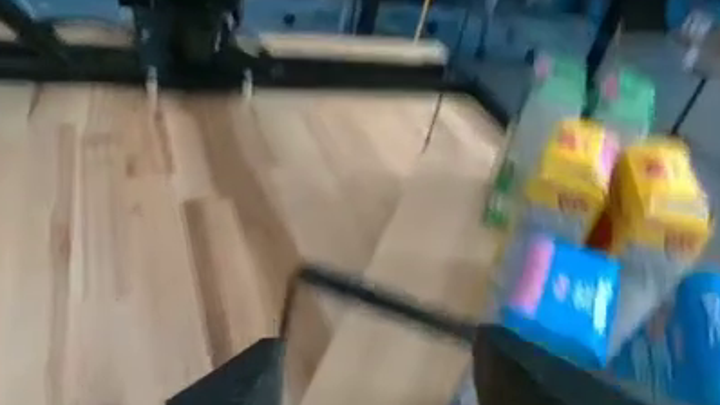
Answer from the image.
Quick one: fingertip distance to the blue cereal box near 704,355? 170 mm.
